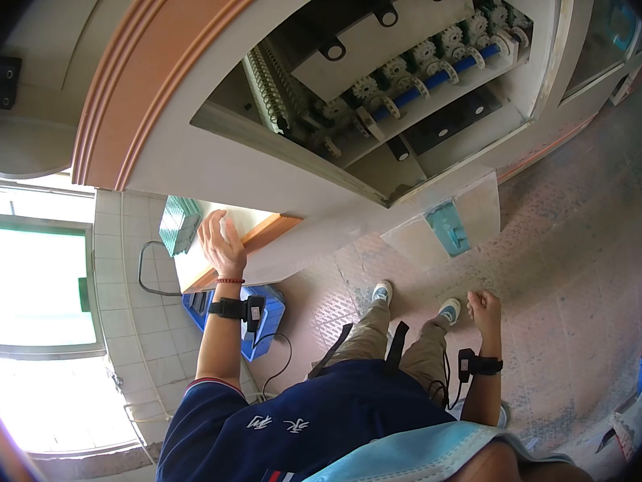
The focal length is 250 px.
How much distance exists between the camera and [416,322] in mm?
1227

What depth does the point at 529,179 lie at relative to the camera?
903 mm

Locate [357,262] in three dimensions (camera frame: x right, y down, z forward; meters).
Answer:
(0.212, 0.127, 1.414)

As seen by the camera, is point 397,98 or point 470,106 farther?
point 470,106

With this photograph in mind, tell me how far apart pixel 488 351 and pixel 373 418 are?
0.312m

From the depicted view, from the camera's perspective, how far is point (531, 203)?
895mm

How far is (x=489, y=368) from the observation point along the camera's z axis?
0.342 m

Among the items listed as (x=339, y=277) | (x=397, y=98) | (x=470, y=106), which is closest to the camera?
(x=397, y=98)

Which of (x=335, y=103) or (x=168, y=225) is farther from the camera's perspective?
(x=168, y=225)

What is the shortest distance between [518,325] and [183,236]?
1.465 metres

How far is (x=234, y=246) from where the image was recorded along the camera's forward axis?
40.8cm

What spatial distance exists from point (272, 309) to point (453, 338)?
1.068 meters

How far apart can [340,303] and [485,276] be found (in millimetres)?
855

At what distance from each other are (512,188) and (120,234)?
268.9 centimetres

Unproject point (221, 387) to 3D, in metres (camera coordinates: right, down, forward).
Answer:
(-0.145, 0.213, 0.291)

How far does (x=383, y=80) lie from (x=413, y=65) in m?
0.072

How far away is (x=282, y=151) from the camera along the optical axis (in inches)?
10.20

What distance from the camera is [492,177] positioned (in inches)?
24.99

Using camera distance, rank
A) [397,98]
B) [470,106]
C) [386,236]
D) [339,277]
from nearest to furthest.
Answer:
[397,98], [470,106], [386,236], [339,277]

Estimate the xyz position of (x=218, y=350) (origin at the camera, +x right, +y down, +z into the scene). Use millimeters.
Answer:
(-176, 188, 367)

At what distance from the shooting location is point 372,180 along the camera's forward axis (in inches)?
24.59

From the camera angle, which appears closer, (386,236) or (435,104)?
(435,104)

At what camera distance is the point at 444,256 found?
3.728 feet
